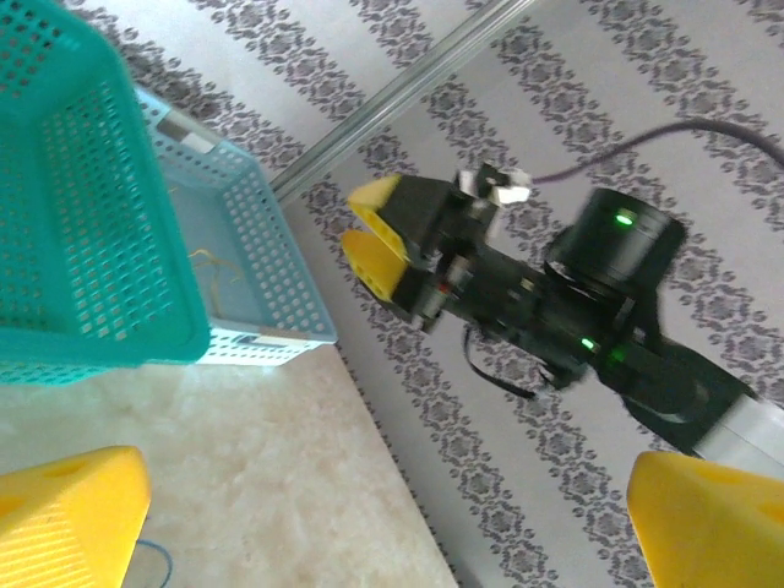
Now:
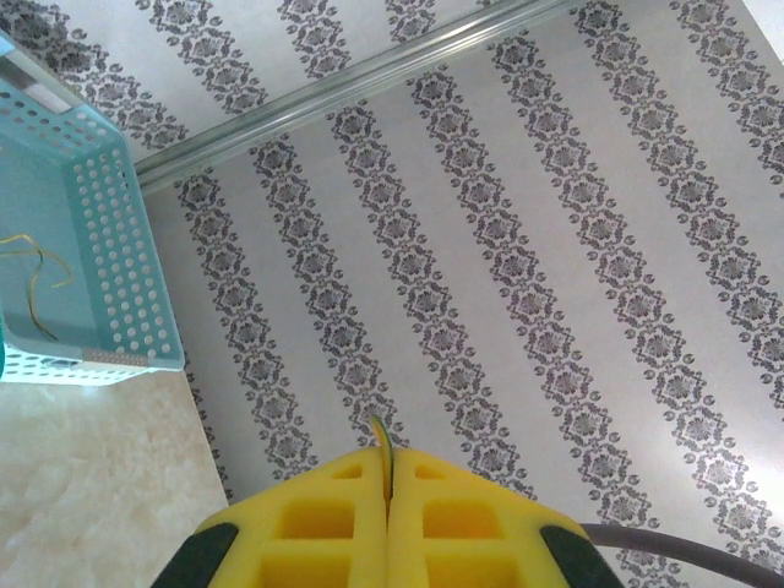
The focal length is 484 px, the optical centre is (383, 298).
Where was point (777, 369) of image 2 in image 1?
out of view
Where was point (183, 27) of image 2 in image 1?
[284, 55]
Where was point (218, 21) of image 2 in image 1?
[312, 41]
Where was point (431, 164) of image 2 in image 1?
[531, 118]
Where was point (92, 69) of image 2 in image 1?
[223, 112]
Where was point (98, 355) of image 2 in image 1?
[270, 331]
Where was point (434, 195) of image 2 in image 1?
[539, 147]
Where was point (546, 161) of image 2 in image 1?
[655, 81]
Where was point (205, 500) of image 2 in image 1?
[374, 460]
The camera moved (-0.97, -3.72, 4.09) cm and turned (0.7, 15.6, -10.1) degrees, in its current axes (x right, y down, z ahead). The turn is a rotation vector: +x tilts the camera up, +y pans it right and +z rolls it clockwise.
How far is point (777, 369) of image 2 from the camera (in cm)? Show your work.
Match in image 1: out of view, so can't triangulate
Estimated depth ~ 63.4 cm
